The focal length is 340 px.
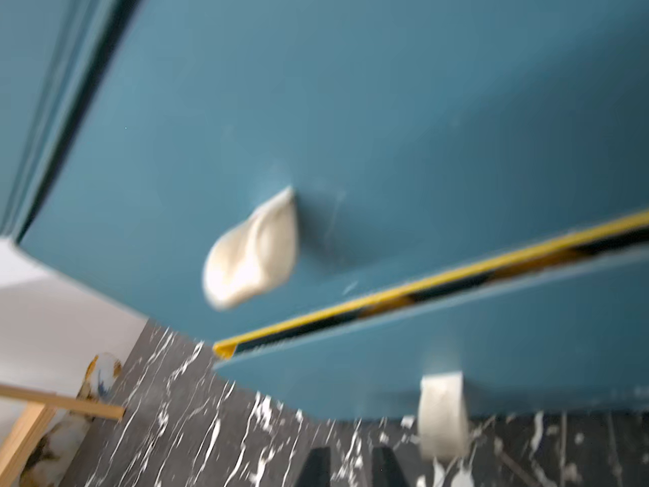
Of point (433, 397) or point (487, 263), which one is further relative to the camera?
point (433, 397)

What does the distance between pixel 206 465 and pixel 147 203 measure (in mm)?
224

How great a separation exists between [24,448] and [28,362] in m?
0.20

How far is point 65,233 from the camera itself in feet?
0.33

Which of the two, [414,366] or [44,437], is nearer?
[414,366]

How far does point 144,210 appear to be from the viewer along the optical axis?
8.4 cm

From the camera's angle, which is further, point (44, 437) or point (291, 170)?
point (44, 437)

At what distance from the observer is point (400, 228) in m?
0.07

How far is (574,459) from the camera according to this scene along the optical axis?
3.89 inches

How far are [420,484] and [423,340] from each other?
77mm

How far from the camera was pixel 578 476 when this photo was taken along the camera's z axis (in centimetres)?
9.6

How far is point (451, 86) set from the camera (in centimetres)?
4.7

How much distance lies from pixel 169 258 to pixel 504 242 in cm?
8.5

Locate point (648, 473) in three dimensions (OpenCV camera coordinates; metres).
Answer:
(0.094, 0.062, 0.085)

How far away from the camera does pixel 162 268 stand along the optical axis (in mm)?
103

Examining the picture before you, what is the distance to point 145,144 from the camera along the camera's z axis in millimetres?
70

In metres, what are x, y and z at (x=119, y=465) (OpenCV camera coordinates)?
(-0.201, 0.206, 0.338)

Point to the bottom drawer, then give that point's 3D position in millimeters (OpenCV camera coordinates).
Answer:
[615, 330], at (66, 18, 70)
